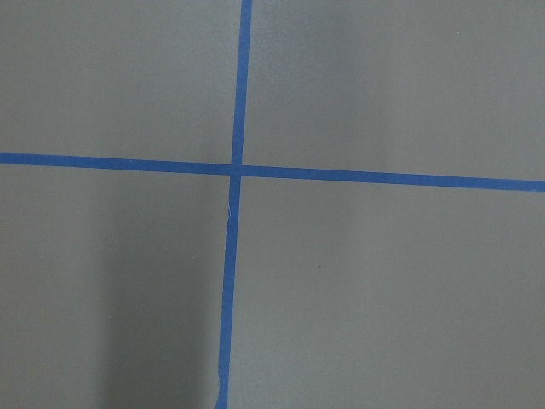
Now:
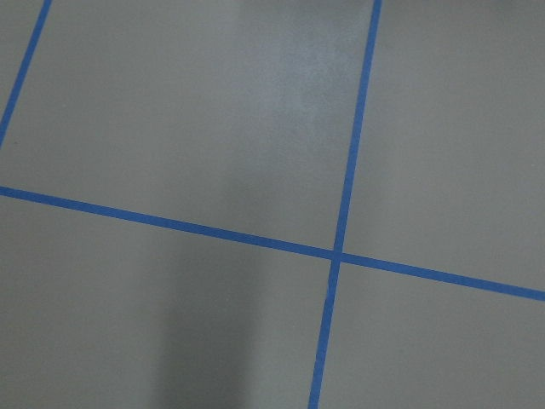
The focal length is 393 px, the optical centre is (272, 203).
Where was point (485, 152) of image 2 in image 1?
[400, 26]
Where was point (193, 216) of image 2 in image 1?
[59, 146]
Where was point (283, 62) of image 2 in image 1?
out of view
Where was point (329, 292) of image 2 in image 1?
[232, 213]
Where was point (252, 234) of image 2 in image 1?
[133, 158]
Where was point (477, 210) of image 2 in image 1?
[394, 97]
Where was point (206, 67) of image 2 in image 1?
out of view
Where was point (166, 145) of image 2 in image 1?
[14, 64]
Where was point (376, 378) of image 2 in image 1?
[295, 300]
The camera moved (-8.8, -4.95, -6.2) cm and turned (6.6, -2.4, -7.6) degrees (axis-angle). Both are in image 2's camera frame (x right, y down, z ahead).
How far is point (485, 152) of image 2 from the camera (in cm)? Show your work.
In image 1: (400, 26)
Lens distortion: small
Corrected for the turn = (400, 26) rotated by (-6.6, 2.4, 7.6) degrees = (432, 94)
Disparity in y = 94 - 152 = -58 px
Pixels from centre = 94 - 203 = -109 px
Depth = (focal length * move down - pixels from centre * move ahead) / disparity = (393 * (-4.95) - (-109) * (-6.2)) / (-58) = (-1945.35 - 675.8) / (-58) = -2621.15 / (-58) = 45.2 cm
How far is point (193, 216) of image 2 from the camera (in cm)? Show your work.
In image 1: (59, 146)
Lens distortion: small
Corrected for the turn = (59, 146) rotated by (-6.6, 2.4, 7.6) degrees = (89, 167)
Disparity in x = 89 - 193 = -104 px
Pixels from centre = 89 - 272 = -183 px
Depth = (focal length * move right - pixels from centre * move ahead) / disparity = (393 * (-8.8) - (-183) * (-6.2)) / (-104) = (-3458.4 - 1134.6) / (-104) = -4593 / (-104) = 44.2 cm
